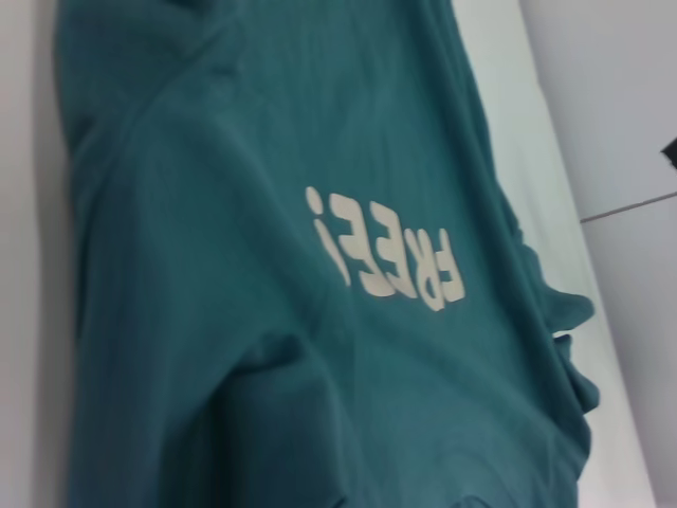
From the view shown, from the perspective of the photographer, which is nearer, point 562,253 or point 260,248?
point 260,248

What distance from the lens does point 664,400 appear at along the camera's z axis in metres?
0.839

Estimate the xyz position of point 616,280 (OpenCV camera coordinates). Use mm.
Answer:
(386, 31, 882)

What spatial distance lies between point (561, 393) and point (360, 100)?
0.261 m

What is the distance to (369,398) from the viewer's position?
27.5 cm

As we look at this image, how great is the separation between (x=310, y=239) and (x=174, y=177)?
7.5 centimetres

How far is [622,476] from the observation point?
0.683 meters

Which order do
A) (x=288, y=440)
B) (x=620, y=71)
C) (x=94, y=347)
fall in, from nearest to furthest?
(x=94, y=347), (x=288, y=440), (x=620, y=71)

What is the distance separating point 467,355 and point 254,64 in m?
0.209

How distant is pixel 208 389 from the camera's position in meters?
0.188

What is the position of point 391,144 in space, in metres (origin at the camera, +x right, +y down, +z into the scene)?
(0.035, -0.067, 0.379)

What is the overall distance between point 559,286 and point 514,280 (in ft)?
0.785

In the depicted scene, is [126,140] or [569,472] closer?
[126,140]

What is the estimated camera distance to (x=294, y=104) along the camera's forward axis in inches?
11.56

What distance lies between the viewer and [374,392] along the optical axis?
0.280 metres

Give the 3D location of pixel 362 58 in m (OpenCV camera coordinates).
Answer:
(0.018, -0.116, 0.374)

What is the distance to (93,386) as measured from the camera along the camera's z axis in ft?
0.519

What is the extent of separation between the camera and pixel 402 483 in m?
0.280

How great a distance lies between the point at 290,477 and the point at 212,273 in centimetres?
6.7

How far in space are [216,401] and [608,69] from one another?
87.5 cm

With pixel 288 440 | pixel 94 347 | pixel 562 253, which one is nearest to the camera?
pixel 94 347

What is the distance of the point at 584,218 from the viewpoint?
0.911 m

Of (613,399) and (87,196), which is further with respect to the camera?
(613,399)
